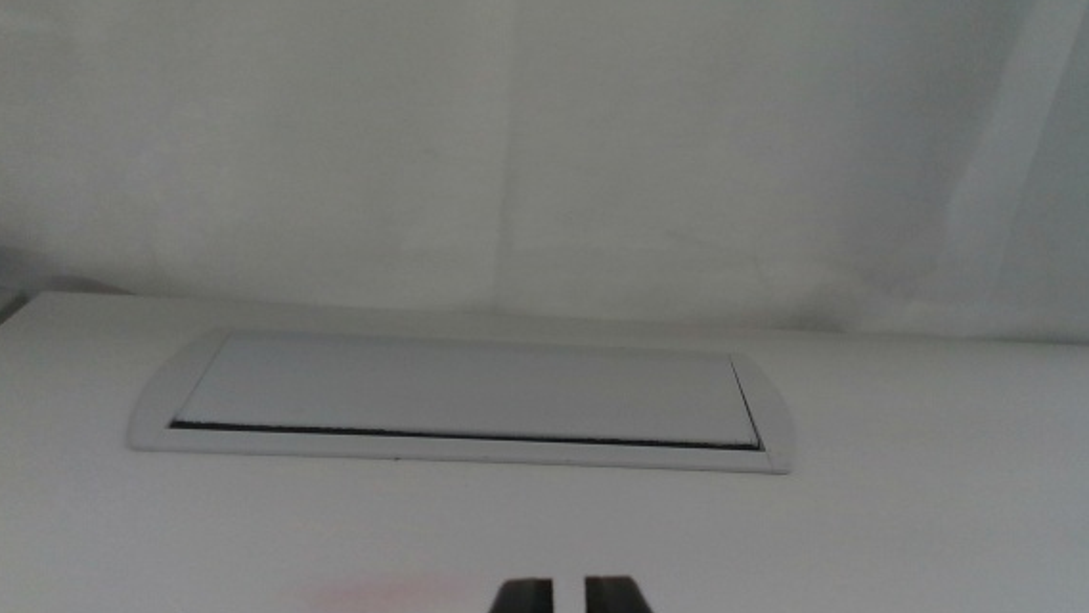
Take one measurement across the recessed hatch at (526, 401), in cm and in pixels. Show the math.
Physical size ≈ 34.5 cm
Edges: (147, 388), (784, 410)
Apparent size = √((784 - 147)² + (410 - 388)²) = 637 px
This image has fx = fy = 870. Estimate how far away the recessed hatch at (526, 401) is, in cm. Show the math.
Depth = focal length · physical size / apparent size = 870 · 34.5 / 637 = 47.1 cm
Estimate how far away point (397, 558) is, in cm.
36.5
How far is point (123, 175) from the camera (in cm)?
51.9
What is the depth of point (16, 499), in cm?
37.8
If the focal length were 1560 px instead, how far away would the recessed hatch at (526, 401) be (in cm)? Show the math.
Depth = focal length · physical size / apparent size = 1560 · 34.5 / 637 = 84.5 cm
